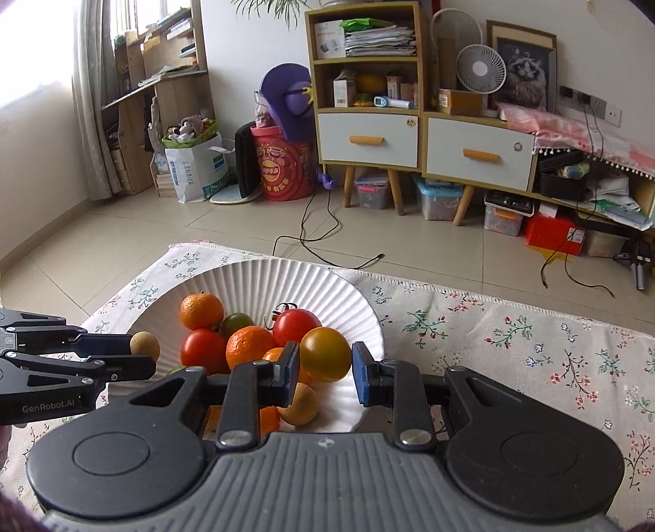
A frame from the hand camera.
Input: Need depth of point column 401, row 192 from the camera. (in millimetres) A rough figure will do. Leave out the unit.
Output: 1110
Input: Distance from camera: which is greater, point column 240, row 224 or point column 333, row 136?
Output: point column 240, row 224
Input: the depth at point column 565, row 303 (millimetres)? A rough figure will do. Leave out the unit.
Output: 670
Input: Would point column 189, row 442 be farther from the viewpoint than point column 494, row 100? Write 1 for yes and 0 for no.
Output: 0
